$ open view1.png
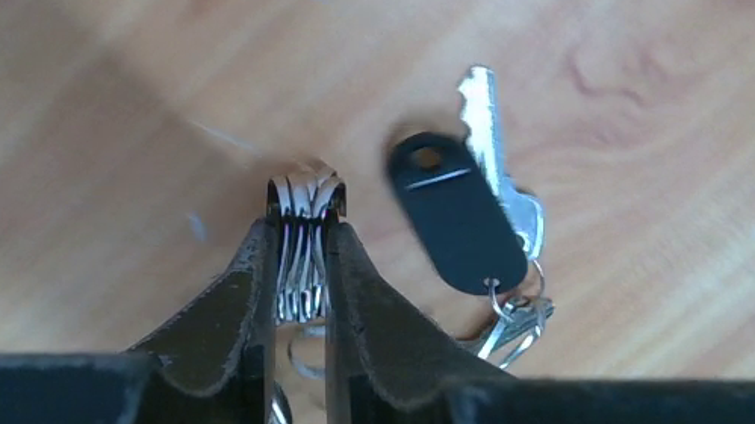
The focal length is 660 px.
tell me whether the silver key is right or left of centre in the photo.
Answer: Right.
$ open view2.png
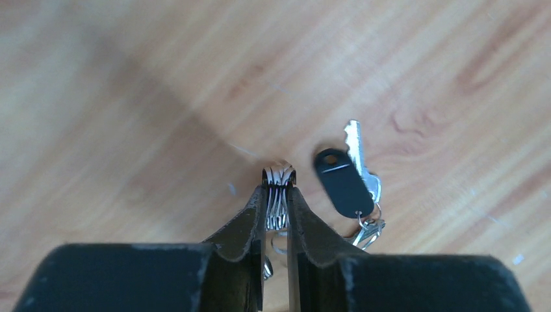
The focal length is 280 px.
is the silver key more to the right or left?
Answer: Right.
